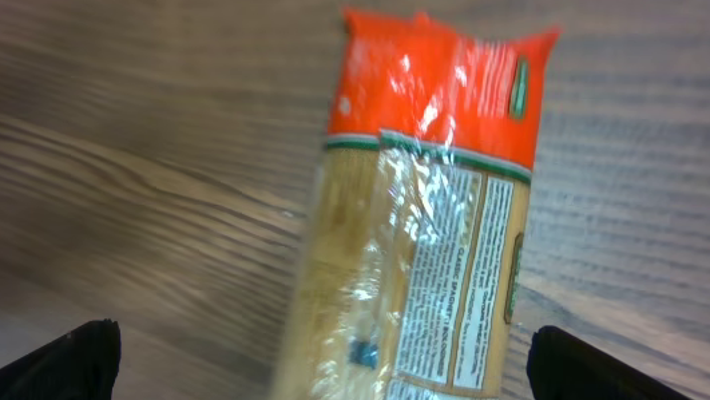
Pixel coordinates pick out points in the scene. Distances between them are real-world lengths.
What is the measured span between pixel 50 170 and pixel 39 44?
0.250ft

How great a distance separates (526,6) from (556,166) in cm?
7.7

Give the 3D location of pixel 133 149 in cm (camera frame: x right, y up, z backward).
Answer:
(-11.4, 2.6, -21.4)

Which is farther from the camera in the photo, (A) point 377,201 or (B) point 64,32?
(B) point 64,32

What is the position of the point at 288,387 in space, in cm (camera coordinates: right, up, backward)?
(-2.6, -7.2, -16.8)

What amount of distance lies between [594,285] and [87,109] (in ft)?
0.843

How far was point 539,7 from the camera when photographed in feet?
0.663

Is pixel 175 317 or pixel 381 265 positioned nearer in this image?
pixel 381 265

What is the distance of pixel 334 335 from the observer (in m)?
0.162

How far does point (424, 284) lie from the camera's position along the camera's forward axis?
158mm

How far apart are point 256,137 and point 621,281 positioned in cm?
16.9

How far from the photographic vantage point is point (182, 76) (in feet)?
0.713

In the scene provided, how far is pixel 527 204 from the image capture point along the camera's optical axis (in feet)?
0.580

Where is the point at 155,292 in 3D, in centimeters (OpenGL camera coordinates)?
(-9.5, -4.4, -20.2)

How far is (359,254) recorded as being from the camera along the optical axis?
0.166 meters

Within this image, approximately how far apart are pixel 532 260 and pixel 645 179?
0.057m

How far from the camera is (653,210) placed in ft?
0.605

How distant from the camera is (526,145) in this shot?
176 millimetres

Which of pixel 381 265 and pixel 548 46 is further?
pixel 548 46

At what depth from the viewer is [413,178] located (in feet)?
0.550

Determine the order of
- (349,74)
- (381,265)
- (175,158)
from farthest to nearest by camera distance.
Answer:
(175,158)
(349,74)
(381,265)

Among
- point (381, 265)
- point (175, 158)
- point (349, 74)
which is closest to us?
point (381, 265)

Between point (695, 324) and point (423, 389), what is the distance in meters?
0.111
